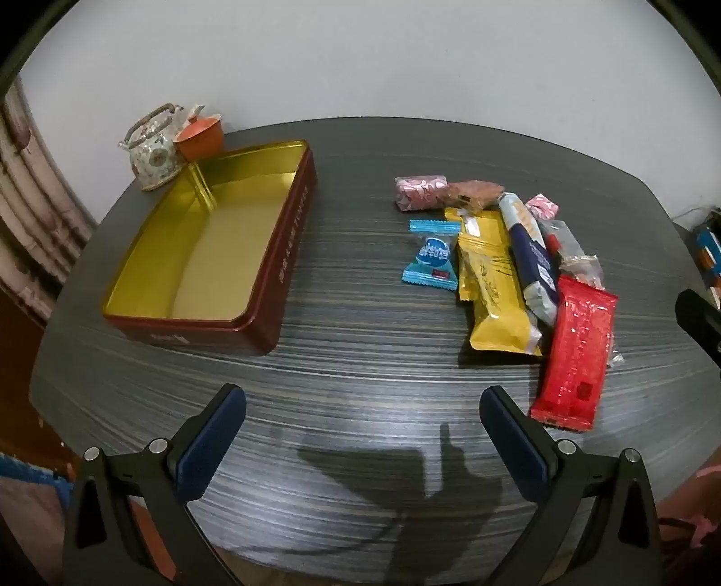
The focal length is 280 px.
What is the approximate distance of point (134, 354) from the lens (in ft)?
0.668

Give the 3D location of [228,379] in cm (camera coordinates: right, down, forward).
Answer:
(-10.2, 5.7, 19.1)

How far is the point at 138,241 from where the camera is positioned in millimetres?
218

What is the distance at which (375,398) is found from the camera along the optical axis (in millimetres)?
181

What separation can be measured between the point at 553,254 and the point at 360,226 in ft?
0.617

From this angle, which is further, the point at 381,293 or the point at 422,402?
the point at 381,293

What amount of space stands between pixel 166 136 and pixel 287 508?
1.746 ft

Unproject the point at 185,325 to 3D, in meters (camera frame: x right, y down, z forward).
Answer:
(-0.120, 0.014, 0.163)

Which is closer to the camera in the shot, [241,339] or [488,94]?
[241,339]

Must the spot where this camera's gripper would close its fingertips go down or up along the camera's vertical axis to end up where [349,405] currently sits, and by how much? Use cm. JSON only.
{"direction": "down", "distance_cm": 3.3}

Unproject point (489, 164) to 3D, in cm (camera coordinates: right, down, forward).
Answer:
(17.9, -19.5, 32.0)

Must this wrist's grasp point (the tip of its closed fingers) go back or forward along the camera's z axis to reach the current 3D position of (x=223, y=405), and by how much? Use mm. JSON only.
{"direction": "back", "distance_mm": 44}

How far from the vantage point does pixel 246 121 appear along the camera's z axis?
16.69 inches

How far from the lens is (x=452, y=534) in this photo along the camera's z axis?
0.127 metres

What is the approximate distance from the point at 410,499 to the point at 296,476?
76 millimetres

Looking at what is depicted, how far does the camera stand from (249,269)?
0.243 m

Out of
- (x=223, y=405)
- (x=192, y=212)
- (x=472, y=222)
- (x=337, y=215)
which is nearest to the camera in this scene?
(x=223, y=405)

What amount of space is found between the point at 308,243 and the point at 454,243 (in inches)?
5.27

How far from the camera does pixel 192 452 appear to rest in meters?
0.062

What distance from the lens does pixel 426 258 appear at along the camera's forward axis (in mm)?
213

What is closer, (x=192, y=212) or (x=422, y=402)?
(x=422, y=402)

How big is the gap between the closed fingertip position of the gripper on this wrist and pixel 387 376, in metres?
0.062

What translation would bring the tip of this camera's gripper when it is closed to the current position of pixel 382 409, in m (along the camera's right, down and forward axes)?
(0.015, 0.035, 0.046)

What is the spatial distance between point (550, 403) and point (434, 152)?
338 mm

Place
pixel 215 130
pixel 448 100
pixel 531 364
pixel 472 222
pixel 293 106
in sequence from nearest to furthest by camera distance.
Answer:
1. pixel 531 364
2. pixel 472 222
3. pixel 215 130
4. pixel 448 100
5. pixel 293 106

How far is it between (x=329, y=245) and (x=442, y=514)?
0.777ft

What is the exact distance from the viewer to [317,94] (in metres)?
0.380
